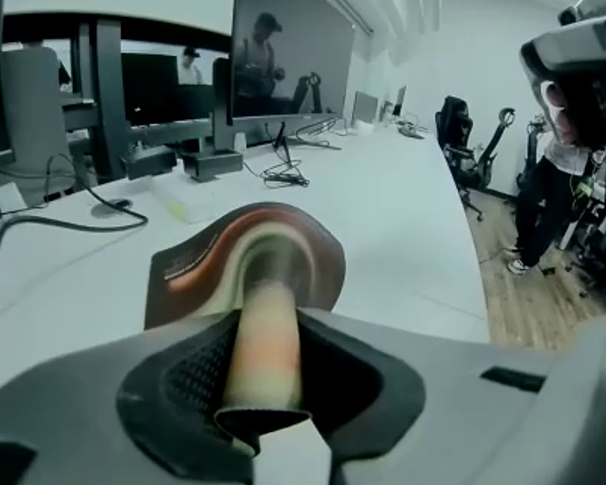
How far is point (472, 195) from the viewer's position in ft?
8.795

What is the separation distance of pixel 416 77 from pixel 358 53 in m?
1.244

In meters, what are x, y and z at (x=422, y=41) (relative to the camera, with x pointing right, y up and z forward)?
(1.723, 2.514, 2.202)

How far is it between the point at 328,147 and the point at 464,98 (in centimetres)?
301.8

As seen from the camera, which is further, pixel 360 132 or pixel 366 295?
pixel 360 132

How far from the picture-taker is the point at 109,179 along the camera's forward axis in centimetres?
55.6

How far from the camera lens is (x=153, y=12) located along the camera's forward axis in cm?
37.5

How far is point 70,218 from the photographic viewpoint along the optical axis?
0.755 ft

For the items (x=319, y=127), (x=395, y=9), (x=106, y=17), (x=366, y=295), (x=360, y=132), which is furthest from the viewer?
(x=395, y=9)

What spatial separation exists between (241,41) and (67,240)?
0.437m

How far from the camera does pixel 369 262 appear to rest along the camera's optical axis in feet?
0.886

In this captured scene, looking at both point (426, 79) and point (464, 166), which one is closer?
point (464, 166)

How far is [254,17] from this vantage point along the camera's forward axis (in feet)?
0.982

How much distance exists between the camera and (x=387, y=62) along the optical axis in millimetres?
2083

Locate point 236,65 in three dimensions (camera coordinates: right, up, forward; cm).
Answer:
(-11.4, 32.5, 32.9)

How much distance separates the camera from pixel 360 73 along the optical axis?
1969 millimetres

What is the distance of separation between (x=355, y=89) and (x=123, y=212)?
7.916ft

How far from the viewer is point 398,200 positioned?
0.442 m

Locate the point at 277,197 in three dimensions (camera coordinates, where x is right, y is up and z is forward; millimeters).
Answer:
(-43, 78, 386)

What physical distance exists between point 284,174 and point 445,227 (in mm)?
321

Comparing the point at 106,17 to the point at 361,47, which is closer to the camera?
the point at 106,17

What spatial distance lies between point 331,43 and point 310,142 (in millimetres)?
356

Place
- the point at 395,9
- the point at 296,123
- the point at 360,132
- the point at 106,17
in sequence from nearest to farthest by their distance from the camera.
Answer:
1. the point at 106,17
2. the point at 296,123
3. the point at 360,132
4. the point at 395,9
